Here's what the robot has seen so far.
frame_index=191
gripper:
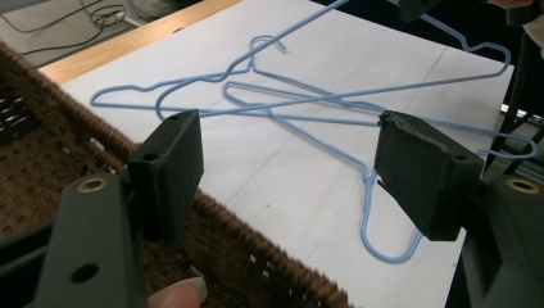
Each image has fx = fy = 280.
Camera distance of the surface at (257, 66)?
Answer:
~16.9 inches
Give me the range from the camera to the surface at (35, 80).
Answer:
~8.2 inches
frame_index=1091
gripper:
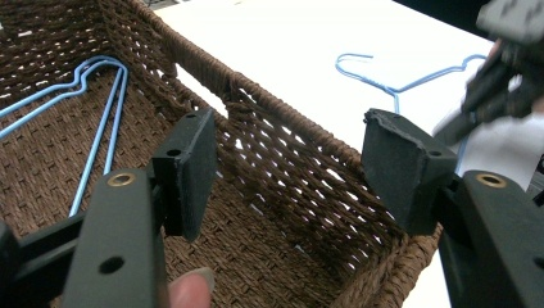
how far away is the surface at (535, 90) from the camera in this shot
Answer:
~9.3 inches
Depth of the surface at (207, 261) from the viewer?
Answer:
~8.4 inches
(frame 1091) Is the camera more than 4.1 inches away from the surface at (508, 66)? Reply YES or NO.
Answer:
YES
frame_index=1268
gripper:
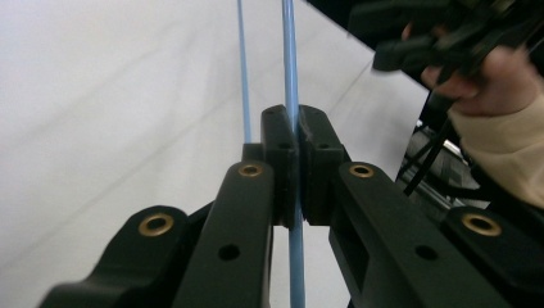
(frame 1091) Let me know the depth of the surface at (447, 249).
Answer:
~3.0 inches
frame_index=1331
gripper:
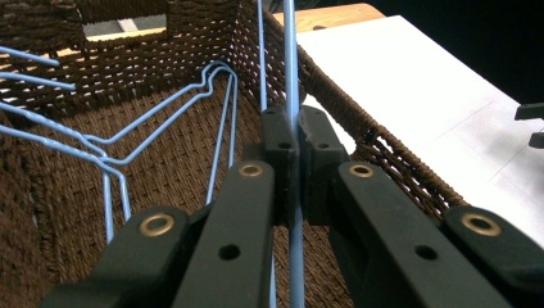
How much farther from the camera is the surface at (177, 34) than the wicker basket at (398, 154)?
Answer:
~3.4 inches
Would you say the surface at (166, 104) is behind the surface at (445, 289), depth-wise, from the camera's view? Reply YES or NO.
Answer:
YES
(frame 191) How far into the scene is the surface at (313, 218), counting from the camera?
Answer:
~10.5 inches
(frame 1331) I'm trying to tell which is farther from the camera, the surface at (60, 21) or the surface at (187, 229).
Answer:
the surface at (60, 21)
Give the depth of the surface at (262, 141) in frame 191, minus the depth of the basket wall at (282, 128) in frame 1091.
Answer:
5.9 inches
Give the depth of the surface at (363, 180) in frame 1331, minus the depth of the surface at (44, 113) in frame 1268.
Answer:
-5.3 inches
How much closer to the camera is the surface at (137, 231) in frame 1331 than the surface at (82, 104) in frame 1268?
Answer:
6.6 inches
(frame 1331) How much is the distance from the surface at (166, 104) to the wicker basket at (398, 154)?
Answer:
~10.1 inches
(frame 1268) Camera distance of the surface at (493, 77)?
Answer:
~8.9 inches
